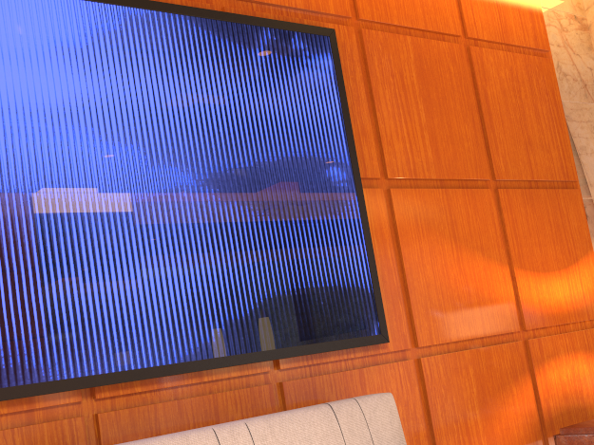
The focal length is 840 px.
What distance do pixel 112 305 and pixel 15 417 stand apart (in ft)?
1.60

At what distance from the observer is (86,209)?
293 cm

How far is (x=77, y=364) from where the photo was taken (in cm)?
278

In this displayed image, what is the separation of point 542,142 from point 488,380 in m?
1.49

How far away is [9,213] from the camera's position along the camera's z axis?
2.75m

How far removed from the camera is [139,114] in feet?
10.3

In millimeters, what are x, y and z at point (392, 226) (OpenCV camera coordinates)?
(448, 18, 3959)

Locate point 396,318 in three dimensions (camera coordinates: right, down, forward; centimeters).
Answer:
(45, 43, 381)

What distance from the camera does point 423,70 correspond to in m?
4.32

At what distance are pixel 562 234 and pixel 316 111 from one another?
1805 mm

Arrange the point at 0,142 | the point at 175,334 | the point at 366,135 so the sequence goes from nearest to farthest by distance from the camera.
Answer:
the point at 0,142 < the point at 175,334 < the point at 366,135

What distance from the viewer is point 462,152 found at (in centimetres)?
436

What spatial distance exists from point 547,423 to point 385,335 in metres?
1.21

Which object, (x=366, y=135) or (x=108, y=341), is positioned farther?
(x=366, y=135)

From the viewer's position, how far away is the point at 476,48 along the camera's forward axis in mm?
4638

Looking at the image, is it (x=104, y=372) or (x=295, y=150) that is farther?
(x=295, y=150)

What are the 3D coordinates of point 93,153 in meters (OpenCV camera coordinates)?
(-0.73, -0.25, 3.00)

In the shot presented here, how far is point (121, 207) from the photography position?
9.89 ft

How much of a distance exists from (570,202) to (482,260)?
0.92 m

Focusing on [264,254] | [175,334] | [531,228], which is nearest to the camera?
[175,334]

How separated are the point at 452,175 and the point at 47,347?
2.32m

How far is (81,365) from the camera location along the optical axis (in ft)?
9.13
